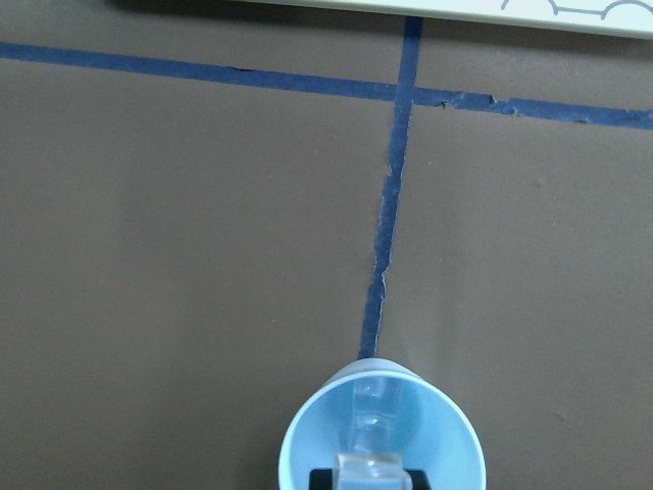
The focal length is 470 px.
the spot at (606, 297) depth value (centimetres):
25.1
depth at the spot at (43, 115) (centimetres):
28.1
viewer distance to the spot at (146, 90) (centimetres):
27.7
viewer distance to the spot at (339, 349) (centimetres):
26.0
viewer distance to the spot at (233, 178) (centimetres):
27.0
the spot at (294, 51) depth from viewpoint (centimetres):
27.2
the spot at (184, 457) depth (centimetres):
26.3
